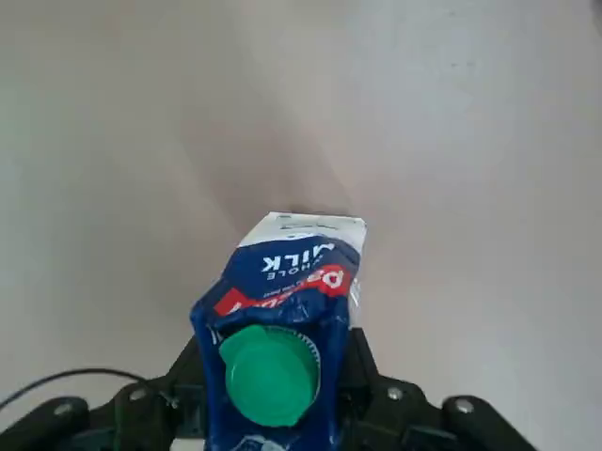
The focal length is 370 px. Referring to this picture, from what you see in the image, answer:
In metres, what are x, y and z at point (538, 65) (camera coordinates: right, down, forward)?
(0.170, -0.119, 0.262)

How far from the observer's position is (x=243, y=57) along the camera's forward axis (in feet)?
0.913

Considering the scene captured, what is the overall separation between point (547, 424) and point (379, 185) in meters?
0.281

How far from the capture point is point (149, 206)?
31.8 centimetres

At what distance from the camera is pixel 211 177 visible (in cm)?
30.6

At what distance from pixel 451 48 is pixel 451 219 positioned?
129mm

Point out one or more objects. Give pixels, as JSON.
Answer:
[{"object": "teal-green cap", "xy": [269, 373]}]

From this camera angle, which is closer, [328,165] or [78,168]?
[328,165]

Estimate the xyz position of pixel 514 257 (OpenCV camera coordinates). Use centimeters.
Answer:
(17.5, 2.4, 30.1)

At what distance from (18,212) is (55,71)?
134 mm

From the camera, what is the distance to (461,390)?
0.340 meters

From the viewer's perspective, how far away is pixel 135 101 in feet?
0.966

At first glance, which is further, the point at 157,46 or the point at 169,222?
the point at 169,222

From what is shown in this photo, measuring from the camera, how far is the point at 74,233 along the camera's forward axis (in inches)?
13.09

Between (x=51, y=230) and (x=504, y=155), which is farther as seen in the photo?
(x=51, y=230)

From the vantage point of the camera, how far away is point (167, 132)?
0.981 ft

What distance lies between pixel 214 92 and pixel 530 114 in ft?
0.795

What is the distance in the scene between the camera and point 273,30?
271 mm
